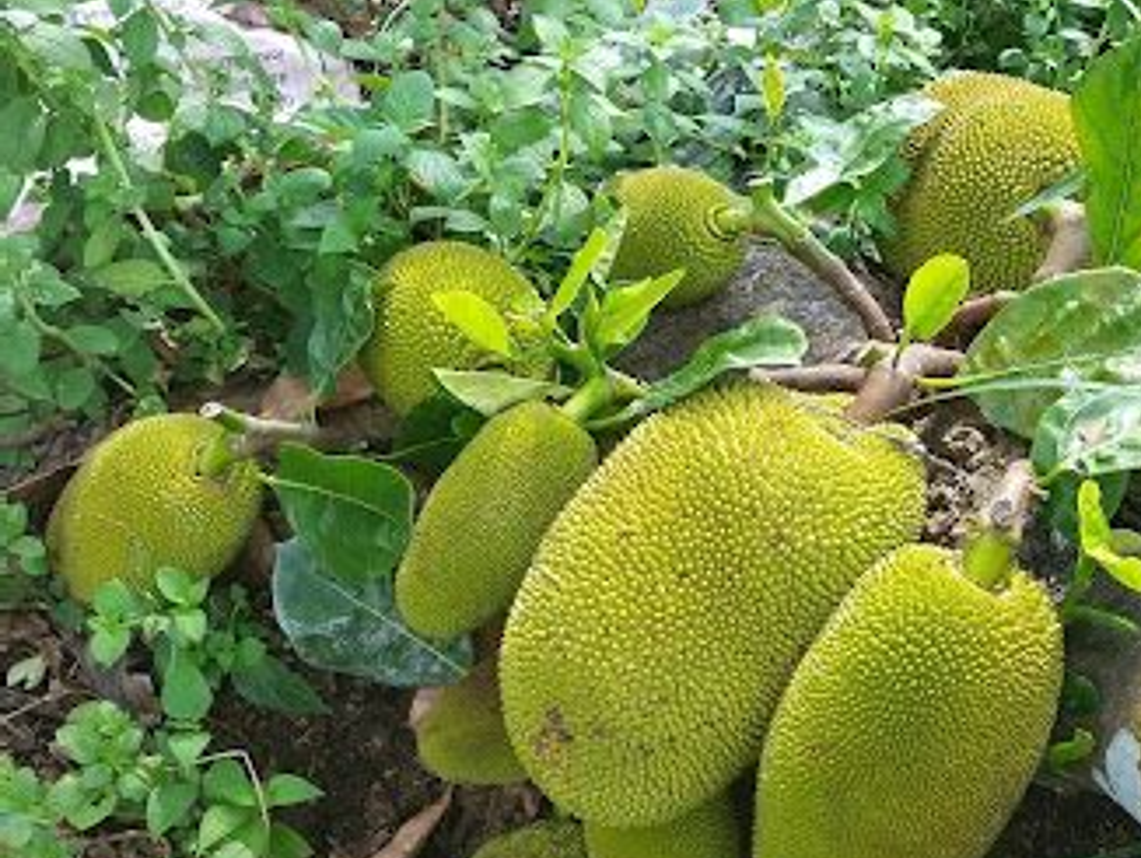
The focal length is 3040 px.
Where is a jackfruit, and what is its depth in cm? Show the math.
Location: (691, 597)
Edges: (540, 786), (831, 418)
Span in pixels = √((831 − 540)² + (786 − 418)²) = 469 px
True span ≈ 26.6 cm
Depth = focal length × true span / span in pixels = 3040 × 26.6 / 469 = 172.4 cm
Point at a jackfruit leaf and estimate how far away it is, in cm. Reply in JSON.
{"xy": [1086, 344], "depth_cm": 175.8}
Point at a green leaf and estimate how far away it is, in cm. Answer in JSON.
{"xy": [1135, 141], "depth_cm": 175.9}
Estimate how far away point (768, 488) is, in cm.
172.4
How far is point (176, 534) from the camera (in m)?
1.96
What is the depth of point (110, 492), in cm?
196.0
